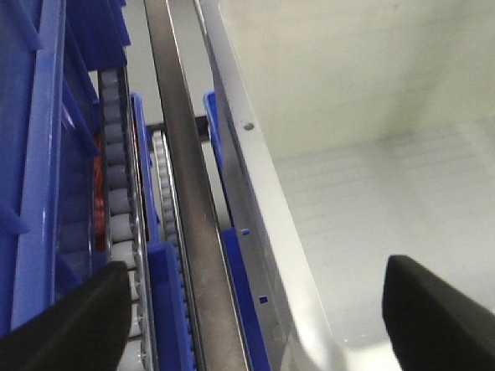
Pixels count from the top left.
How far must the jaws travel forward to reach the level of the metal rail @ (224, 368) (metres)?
Along the tool axis, the metal rail @ (224, 368) sits beyond the tool tip by 0.191 m.
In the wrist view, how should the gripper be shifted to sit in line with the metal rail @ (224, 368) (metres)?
Lining the jaws up with the metal rail @ (224, 368) requires a translation of 0.027 m left and 0.223 m down.
